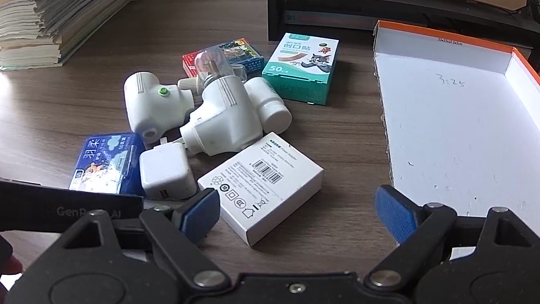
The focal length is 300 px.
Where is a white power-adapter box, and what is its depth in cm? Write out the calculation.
Position in the image: (270, 179)
Edge pixels: (239, 152), (290, 214)
Size in pixels = sqrt((290 - 239)^2 + (214 - 152)^2) = 80 px
True size: about 6.1 cm
Distance = focal length * true size / size in pixels = 300 * 6.1 / 80 = 22.9 cm
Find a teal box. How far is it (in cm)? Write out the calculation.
Position in the image: (299, 70)
Edge pixels: (267, 61), (333, 73)
Size in pixels = sqrt((333 - 267)^2 + (73 - 61)^2) = 67 px
True size: about 7.2 cm
Distance = focal length * true size / size in pixels = 300 * 7.2 / 67 = 32.2 cm
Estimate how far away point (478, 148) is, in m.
0.27
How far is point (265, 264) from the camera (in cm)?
18.9
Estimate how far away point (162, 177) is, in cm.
20.7
